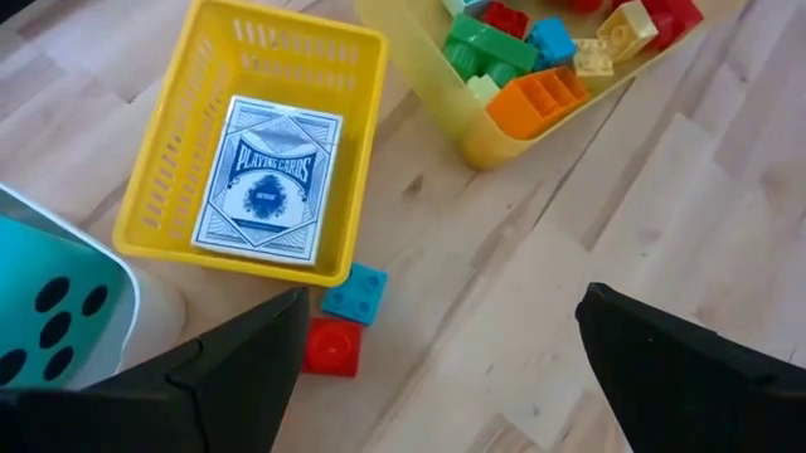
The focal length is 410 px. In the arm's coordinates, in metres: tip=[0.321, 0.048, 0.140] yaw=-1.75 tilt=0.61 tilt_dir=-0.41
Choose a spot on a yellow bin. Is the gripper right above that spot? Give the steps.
Yellow bin: pixel (261, 52)
Going straight down, the gripper lands at: (384, 319)
Offset right in the image ~ -0.084 m
Offset up in the image ~ 0.165 m
Image right, in the arm's axes = (cos(yaw), sin(yaw)) = (cos(-1.75), sin(-1.75)) = (-0.178, -0.984)
Image up, in the arm's axes = (-sin(yaw), cos(yaw)) = (0.984, -0.178)
Move = offset right * image right + offset up * image up = -0.084 * (-0.178, -0.984) + 0.165 * (0.984, -0.178) = (0.177, 0.053) m
Goal = tip + move = (0.321, 0.048) + (0.177, 0.053) = (0.498, 0.101) m
Distance to move = sqrt(0.177**2 + 0.053**2) = 0.185 m
Lined up (within 0.02 m)? 0.185 >= 0.02, so no
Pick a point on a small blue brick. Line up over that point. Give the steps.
Small blue brick: pixel (350, 302)
Going straight down, the gripper lands at: (384, 319)
Offset right in the image ~ -0.022 m
Offset up in the image ~ 0.009 m
Image right, in the arm's axes = (cos(yaw), sin(yaw)) = (cos(-1.75), sin(-1.75)) = (-0.178, -0.984)
Image up, in the arm's axes = (-sin(yaw), cos(yaw)) = (0.984, -0.178)
Move = offset right * image right + offset up * image up = -0.022 * (-0.178, -0.984) + 0.009 * (0.984, -0.178) = (0.013, 0.020) m
Goal = tip + move = (0.321, 0.048) + (0.013, 0.020) = (0.334, 0.068) m
Distance to move = sqrt(0.013**2 + 0.020**2) = 0.024 m
Lined up before the move (within 0.02 m)? 0.024 >= 0.02, so no
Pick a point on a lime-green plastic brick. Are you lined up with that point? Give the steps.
Lime-green plastic brick: pixel (482, 52)
Going straight down, the gripper lands at: (384, 319)
Offset right in the image ~ 0.062 m
Offset up in the image ~ 0.180 m
Image right, in the arm's axes = (cos(yaw), sin(yaw)) = (cos(-1.75), sin(-1.75)) = (-0.178, -0.984)
Image up, in the arm's axes = (-sin(yaw), cos(yaw)) = (0.984, -0.178)
Move = offset right * image right + offset up * image up = 0.062 * (-0.178, -0.984) + 0.180 * (0.984, -0.178) = (0.166, -0.093) m
Goal = tip + move = (0.321, 0.048) + (0.166, -0.093) = (0.487, -0.045) m
Distance to move = sqrt(0.166**2 + (-0.093)**2) = 0.190 m
Lined up (within 0.02 m)? 0.190 >= 0.02, so no
